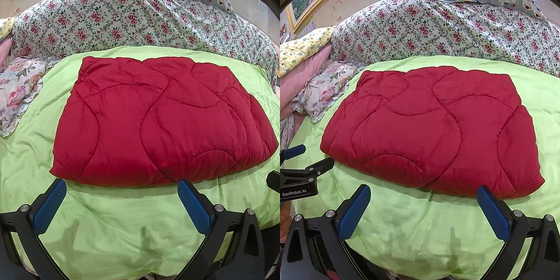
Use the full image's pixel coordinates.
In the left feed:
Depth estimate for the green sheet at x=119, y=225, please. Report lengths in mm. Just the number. 190
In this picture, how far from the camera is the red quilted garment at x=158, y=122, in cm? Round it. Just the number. 19
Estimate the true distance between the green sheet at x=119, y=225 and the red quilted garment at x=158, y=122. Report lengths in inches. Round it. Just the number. 7
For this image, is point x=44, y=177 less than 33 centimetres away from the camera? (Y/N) Y.
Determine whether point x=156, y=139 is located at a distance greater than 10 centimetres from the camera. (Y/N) Y.
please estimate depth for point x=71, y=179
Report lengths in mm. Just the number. 184
